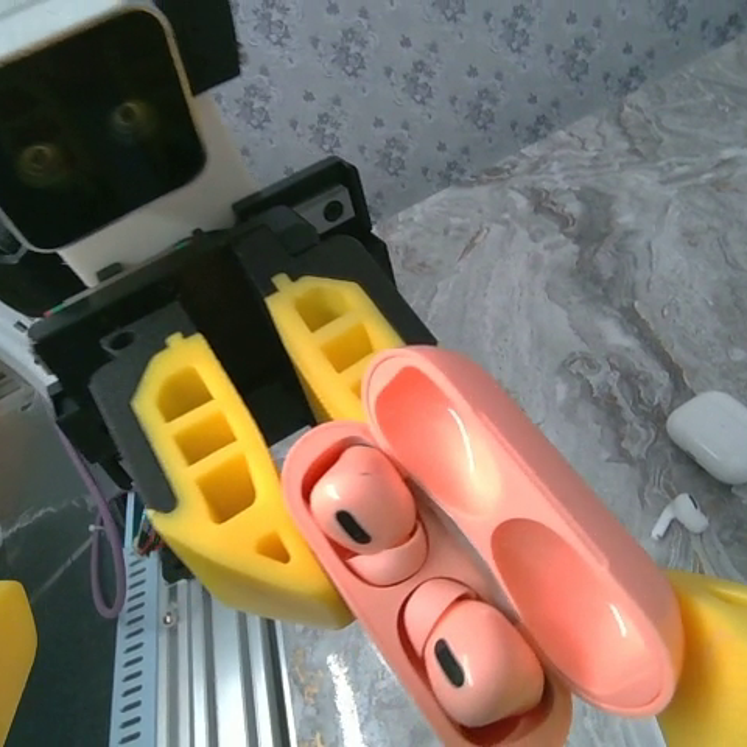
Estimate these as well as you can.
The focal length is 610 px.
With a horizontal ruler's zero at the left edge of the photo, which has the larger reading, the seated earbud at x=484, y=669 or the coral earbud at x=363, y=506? The seated earbud
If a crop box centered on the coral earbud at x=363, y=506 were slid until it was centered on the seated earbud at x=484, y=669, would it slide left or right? Right
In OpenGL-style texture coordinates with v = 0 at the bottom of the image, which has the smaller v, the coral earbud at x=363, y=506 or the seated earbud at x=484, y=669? The seated earbud
